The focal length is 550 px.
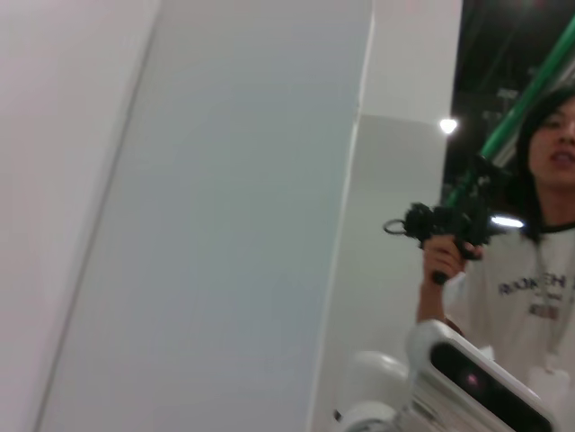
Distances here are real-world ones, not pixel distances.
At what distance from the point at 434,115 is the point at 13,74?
1669 mm

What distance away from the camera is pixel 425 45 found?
7.016ft

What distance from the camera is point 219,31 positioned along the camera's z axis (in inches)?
37.81

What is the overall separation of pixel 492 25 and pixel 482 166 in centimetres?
320.7

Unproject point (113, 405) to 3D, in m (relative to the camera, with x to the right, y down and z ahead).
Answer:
(-0.244, 0.271, 0.802)

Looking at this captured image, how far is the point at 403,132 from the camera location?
201.1 cm

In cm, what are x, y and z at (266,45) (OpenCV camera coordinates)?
(-2.7, -30.0, 95.1)

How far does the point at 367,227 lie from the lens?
6.192 feet

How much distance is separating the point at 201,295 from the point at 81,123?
0.30 m

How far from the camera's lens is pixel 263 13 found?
0.97 metres

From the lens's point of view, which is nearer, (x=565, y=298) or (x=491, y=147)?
(x=565, y=298)

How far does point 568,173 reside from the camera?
1078 mm

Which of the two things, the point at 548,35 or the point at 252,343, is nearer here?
the point at 252,343

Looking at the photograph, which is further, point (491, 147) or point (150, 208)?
point (491, 147)

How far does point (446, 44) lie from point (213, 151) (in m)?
1.56

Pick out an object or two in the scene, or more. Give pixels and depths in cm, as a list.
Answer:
- person [530, 243]: 114.2 cm

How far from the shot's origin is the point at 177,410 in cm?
79.8

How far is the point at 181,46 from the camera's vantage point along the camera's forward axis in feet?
3.12
